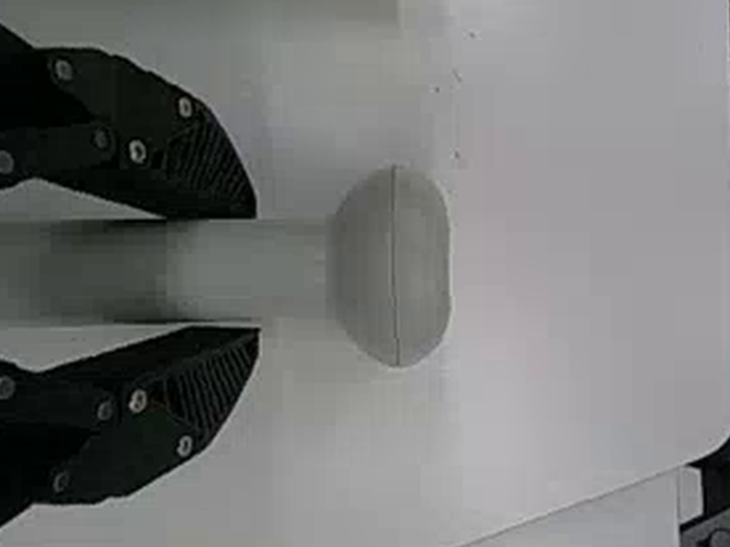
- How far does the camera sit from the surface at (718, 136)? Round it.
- Roughly 34 centimeters
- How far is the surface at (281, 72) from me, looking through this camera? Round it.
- Roughly 23 centimeters
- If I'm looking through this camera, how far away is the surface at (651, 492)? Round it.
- Roughly 37 centimeters
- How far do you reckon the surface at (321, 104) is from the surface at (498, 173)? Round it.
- Roughly 9 centimeters
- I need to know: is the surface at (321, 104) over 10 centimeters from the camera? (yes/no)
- Yes
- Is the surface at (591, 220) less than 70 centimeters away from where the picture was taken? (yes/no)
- Yes
